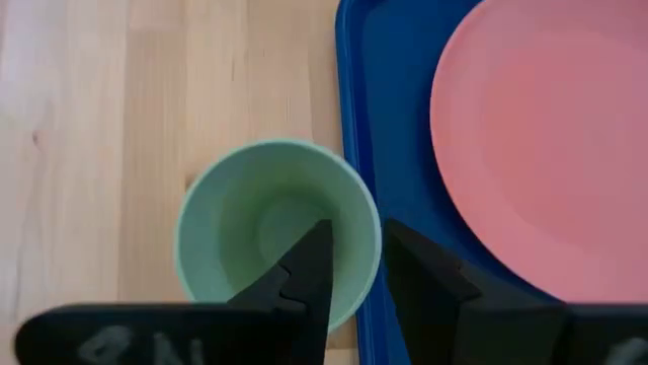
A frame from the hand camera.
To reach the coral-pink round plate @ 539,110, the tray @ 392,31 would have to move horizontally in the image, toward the right.
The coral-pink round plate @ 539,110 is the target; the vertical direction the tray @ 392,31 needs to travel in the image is down.
